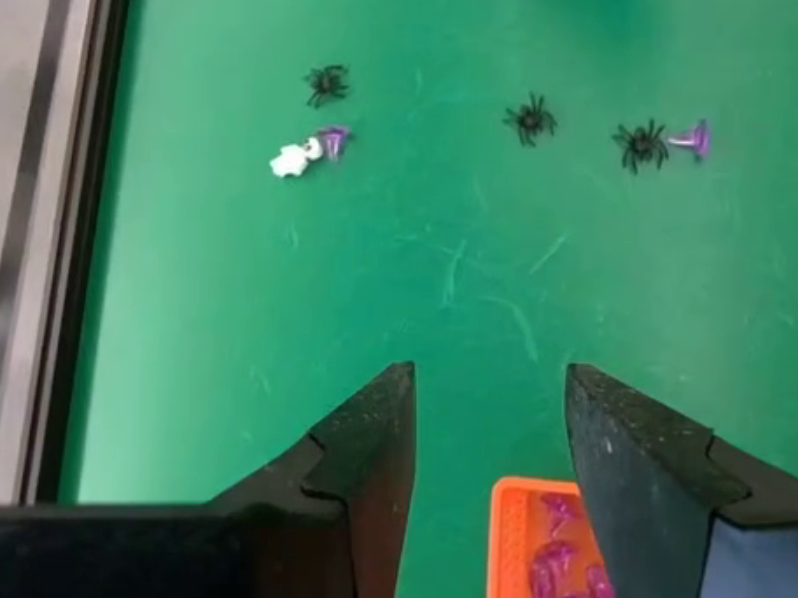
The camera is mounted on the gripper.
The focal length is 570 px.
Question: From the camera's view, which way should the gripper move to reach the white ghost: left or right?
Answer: left

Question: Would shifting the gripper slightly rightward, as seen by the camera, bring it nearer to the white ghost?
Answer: no

